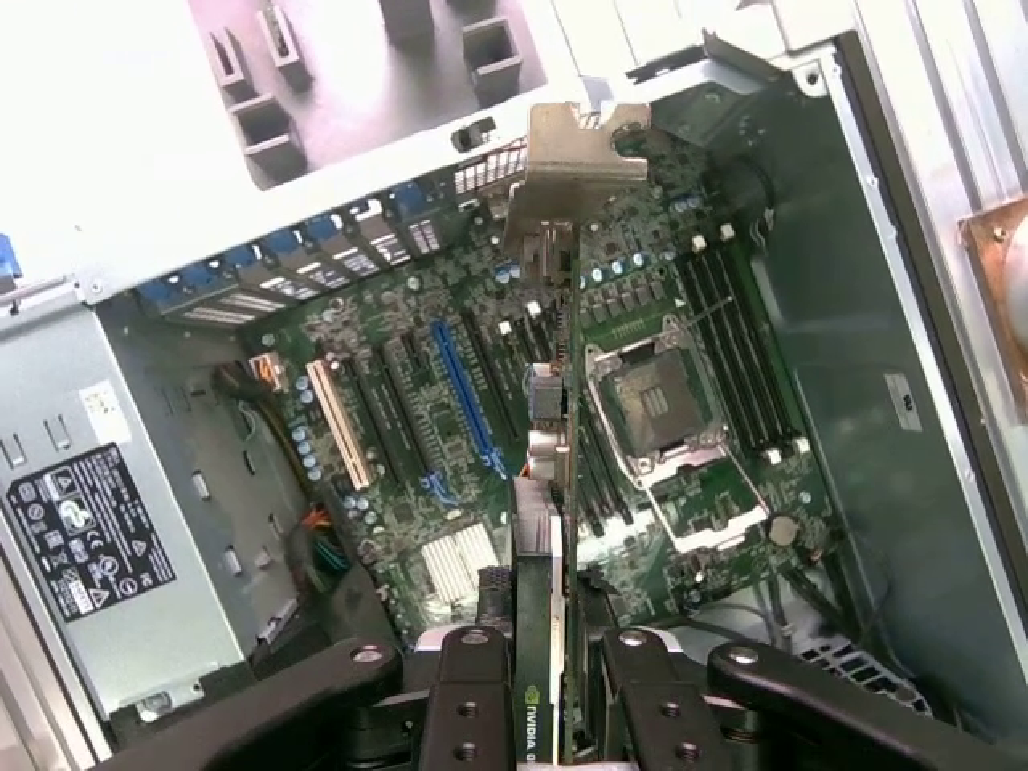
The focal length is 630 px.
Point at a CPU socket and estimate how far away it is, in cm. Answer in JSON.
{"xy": [651, 389], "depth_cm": 41.8}
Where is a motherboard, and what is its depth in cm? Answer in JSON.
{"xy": [402, 373], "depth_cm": 41.1}
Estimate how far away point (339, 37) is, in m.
0.41
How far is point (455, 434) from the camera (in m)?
0.41
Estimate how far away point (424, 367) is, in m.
0.41
